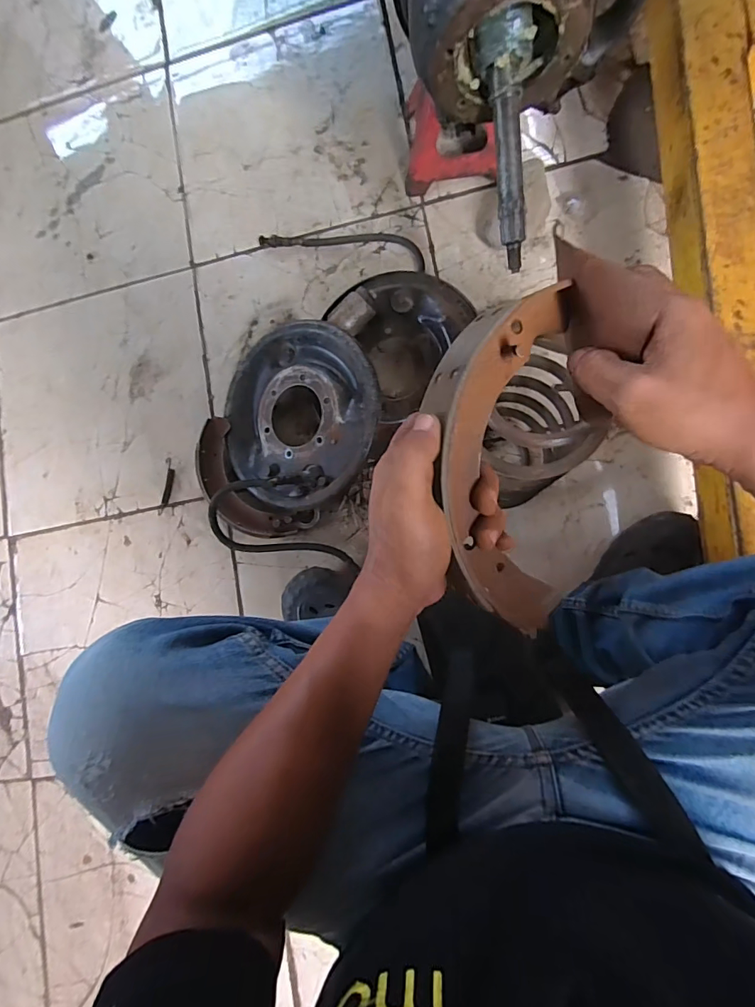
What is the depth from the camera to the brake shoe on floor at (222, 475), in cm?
74.0
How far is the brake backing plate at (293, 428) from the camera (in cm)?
69.4
